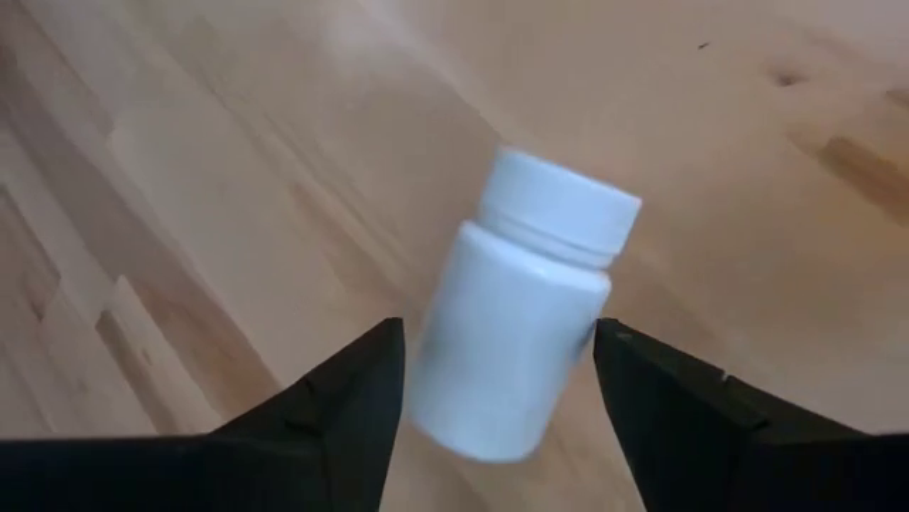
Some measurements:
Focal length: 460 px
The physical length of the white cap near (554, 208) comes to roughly 0.03 m.
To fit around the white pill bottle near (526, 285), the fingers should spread 0.04 m.
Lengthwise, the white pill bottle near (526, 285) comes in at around 0.07 m.
